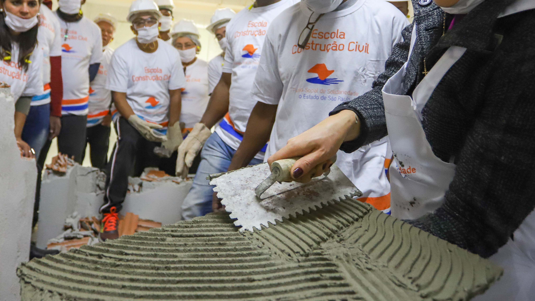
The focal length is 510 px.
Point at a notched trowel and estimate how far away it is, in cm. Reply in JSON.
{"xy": [277, 193], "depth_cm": 87.2}
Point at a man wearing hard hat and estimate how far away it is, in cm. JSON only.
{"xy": [319, 46], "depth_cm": 136.2}
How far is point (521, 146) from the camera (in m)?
0.626
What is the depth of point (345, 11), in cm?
138.7
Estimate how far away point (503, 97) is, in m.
0.654
